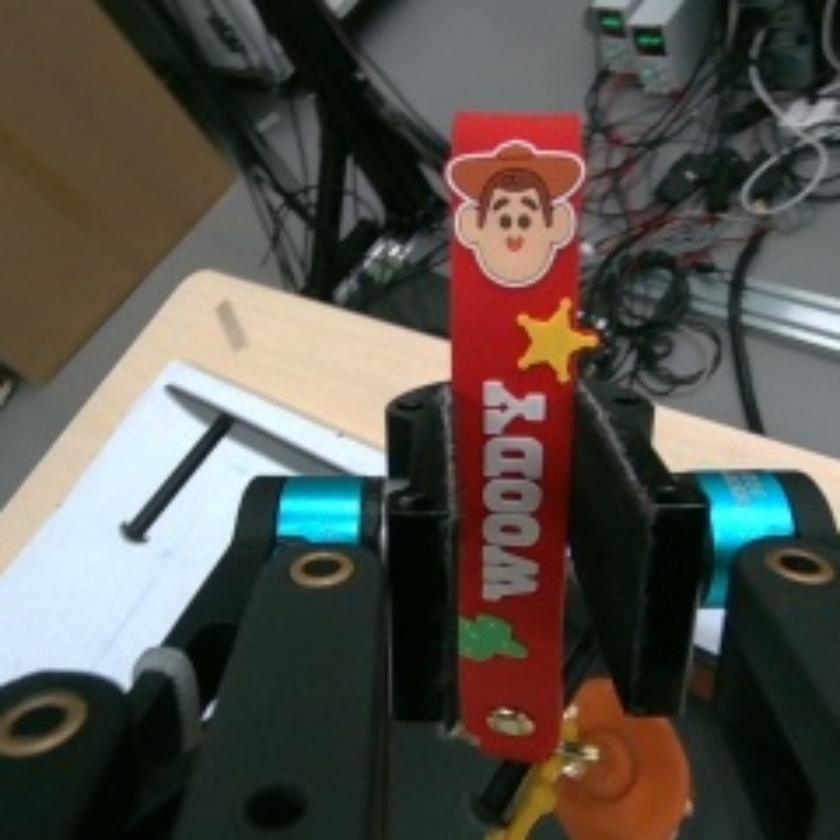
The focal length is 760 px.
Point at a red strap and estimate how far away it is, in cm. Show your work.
Pixel: (512, 582)
Edge pixels: (515, 115), (533, 762)
Span in the image = √((533 − 515)² + (762 − 115)²) = 647 px
True span ≈ 9.3 cm
Depth = focal length × true span ÷ span in the image = 760 × 9.3 ÷ 647 = 10.9 cm
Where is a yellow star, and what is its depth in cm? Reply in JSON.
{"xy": [554, 341], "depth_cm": 9.5}
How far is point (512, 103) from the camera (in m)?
1.649
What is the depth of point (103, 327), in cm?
189.3
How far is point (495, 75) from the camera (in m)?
1.733
